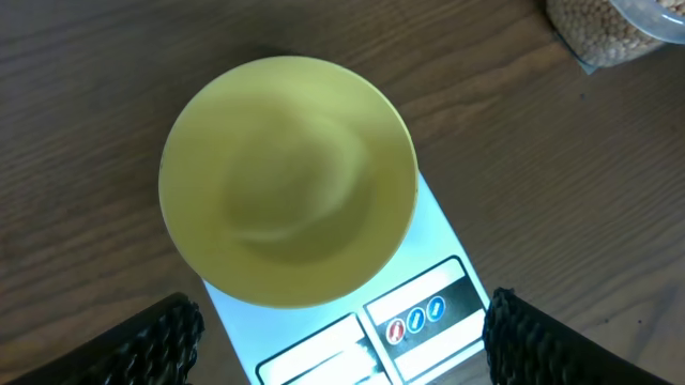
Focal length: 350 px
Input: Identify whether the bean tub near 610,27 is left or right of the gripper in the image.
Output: Right.
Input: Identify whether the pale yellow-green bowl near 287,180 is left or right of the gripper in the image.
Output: Left.
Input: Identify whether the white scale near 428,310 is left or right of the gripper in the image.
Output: Right.
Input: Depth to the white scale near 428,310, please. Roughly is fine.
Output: 214 mm.
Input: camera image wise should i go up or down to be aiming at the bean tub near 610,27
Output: Up.
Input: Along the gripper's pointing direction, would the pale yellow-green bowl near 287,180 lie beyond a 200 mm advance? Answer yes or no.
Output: No.
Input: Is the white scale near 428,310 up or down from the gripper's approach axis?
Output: Down.
